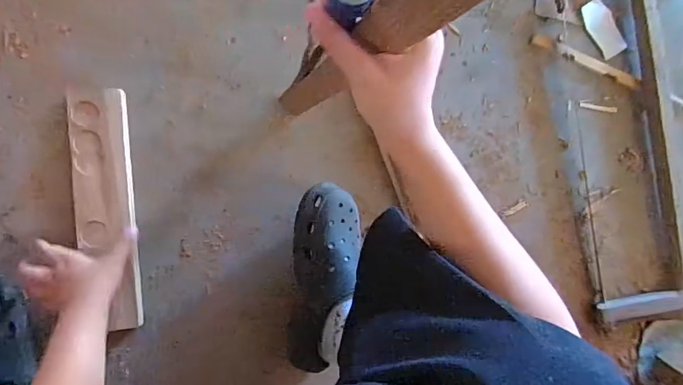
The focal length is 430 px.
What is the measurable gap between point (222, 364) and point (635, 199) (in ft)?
2.298

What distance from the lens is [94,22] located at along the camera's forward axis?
60.6 cm

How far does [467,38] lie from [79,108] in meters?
0.580

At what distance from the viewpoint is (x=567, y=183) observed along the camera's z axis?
708 mm

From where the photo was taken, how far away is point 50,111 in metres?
0.594

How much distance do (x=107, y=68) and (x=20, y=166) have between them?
0.175m

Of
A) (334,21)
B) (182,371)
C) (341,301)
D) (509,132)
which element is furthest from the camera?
(509,132)

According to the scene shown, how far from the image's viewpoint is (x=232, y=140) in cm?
63.3

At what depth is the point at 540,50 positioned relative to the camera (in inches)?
28.08

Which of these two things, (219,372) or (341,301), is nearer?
(341,301)

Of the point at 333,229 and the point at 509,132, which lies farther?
the point at 509,132

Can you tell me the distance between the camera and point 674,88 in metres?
0.711

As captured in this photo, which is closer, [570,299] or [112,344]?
[112,344]

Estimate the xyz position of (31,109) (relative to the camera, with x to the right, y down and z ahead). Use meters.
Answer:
(-0.420, -0.113, 0.590)

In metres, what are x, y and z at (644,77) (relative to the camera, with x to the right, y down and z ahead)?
(0.501, -0.189, 0.717)

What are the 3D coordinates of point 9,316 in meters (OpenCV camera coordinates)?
(-0.418, 0.156, 0.547)

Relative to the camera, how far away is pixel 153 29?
618 mm

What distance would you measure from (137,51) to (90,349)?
0.404m

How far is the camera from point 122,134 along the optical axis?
590 mm

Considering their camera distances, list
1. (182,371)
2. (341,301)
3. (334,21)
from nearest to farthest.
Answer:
(334,21), (341,301), (182,371)

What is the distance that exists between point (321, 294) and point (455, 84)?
1.280 feet

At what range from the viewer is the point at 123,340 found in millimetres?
596

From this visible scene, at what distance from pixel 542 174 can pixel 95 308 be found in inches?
25.98
